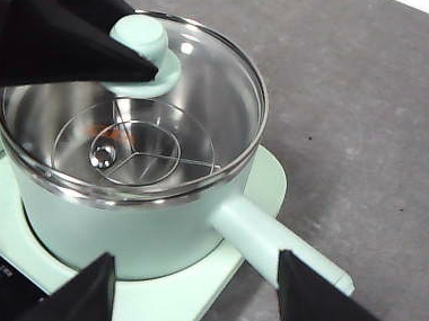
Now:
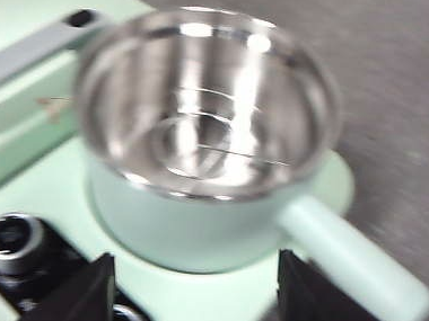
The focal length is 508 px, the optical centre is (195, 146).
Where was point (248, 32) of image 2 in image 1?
[175, 40]
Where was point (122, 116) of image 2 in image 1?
[55, 129]
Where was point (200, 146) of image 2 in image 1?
[135, 154]
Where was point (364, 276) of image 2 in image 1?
hidden
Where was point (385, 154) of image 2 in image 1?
[323, 153]
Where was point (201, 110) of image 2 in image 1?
[134, 119]
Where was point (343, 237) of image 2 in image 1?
[268, 233]
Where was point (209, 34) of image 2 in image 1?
hidden
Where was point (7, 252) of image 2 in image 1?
out of view
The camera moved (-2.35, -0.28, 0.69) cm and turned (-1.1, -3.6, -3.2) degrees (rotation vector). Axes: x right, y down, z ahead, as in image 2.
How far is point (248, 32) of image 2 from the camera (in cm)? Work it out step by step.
In image 1: (175, 40)
Lens distortion: small
Without the rotation = (175, 40) rotated by (1.1, 3.6, 3.2) degrees = (213, 30)
Shift in x = 213 − 248 = -35 px
Pixels from centre = 213 − 195 = 18 px
Depth = (focal length × move right − pixels from centre × move ahead) / shift = (508 × (-2.35) − 18 × 0.69) / (-35) = (-1193.8 − 12.42) / (-35) = -1206.22 / (-35) = 34.5 cm
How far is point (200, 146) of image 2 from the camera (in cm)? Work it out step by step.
In image 1: (135, 154)
Lens distortion: small
Without the rotation = (135, 154) rotated by (1.1, 3.6, 3.2) degrees = (167, 142)
Shift in x = 167 − 200 = -33 px
Pixels from centre = 167 − 195 = -28 px
Depth = (focal length × move right − pixels from centre × move ahead) / shift = (508 × (-2.35) − (-28) × 0.69) / (-33) = (-1193.8 − (-19.32)) / (-33) = -1174.48 / (-33) = 35.6 cm
